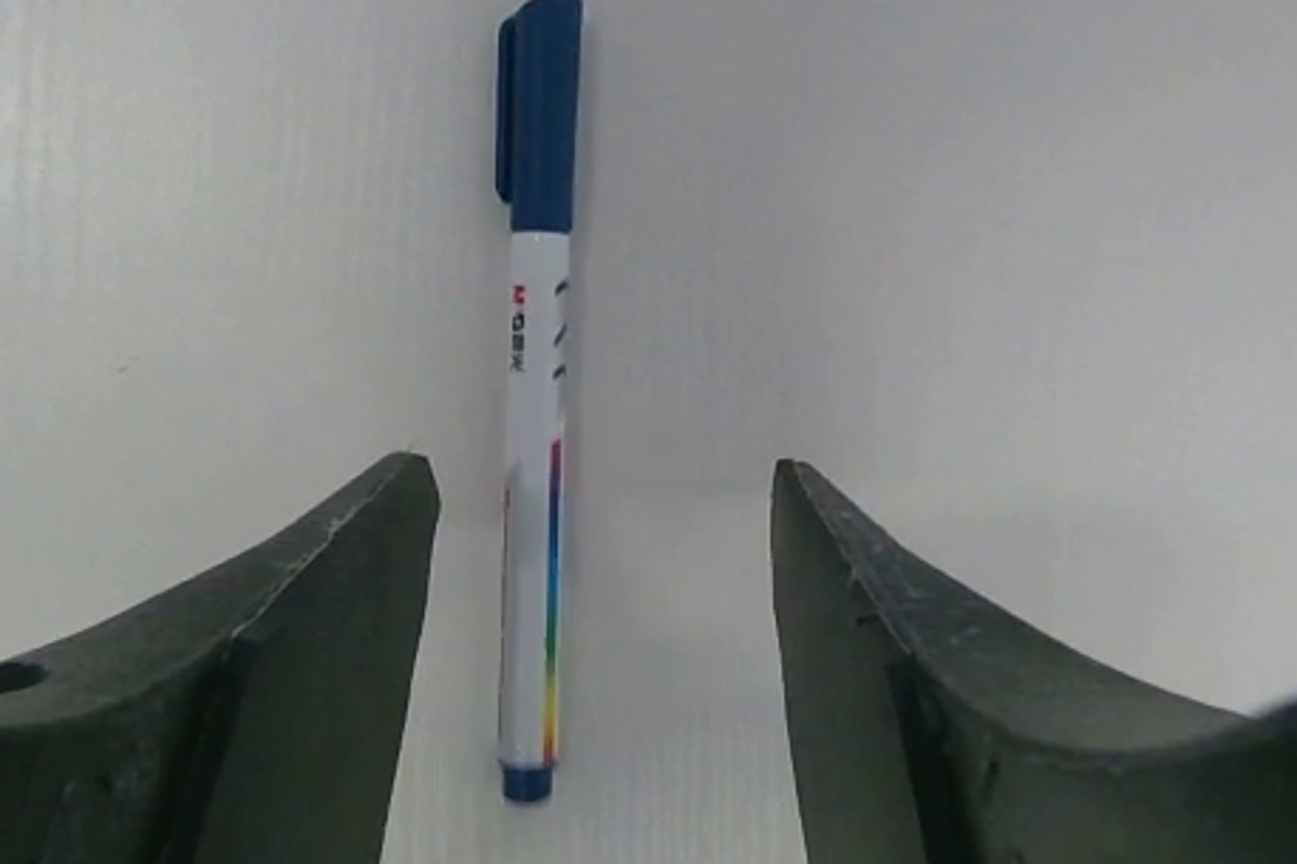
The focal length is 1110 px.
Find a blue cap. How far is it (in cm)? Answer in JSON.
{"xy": [539, 43], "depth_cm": 19.3}
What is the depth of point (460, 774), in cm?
19.6
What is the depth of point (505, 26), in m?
0.197
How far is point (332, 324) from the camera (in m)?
0.193
